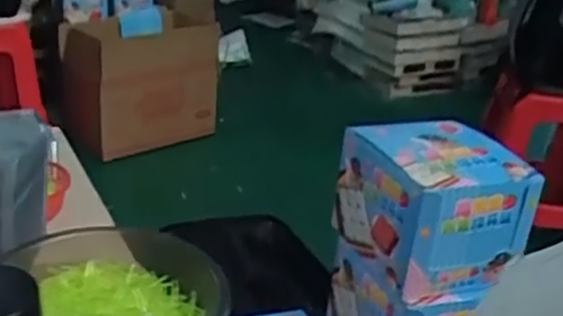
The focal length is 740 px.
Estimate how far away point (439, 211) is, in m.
0.769
